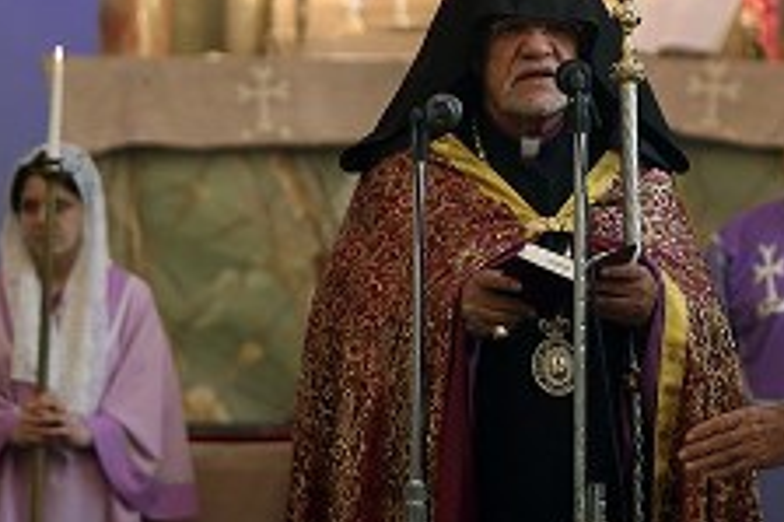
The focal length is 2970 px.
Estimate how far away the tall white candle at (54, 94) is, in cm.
691.4
